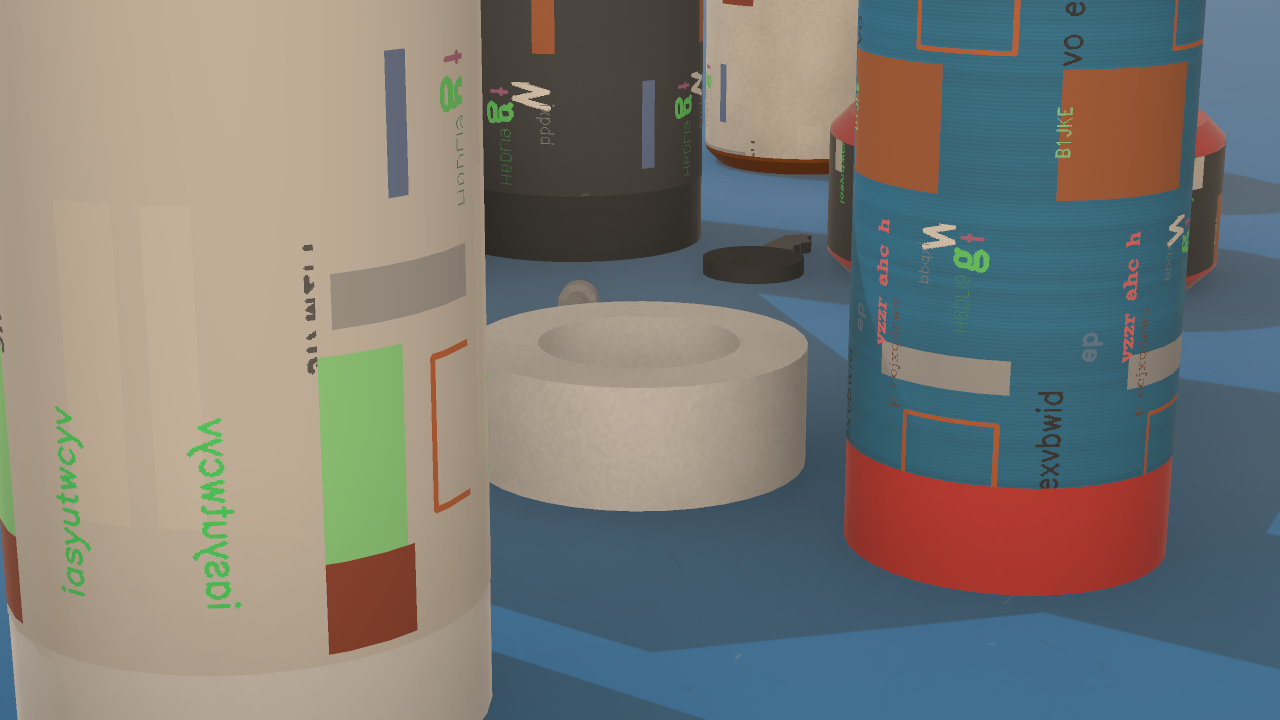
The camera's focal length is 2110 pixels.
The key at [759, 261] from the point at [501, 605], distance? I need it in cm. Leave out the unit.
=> 19.5
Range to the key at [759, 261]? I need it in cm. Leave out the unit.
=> 45.9
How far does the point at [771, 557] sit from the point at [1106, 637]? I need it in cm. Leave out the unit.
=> 5.0
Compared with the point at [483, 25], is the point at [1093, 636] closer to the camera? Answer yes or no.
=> Yes
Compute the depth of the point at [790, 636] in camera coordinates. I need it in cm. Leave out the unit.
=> 26.7
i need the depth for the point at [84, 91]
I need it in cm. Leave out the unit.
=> 20.4
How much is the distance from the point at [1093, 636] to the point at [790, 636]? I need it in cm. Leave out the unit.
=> 3.8
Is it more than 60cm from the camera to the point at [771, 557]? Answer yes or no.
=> No
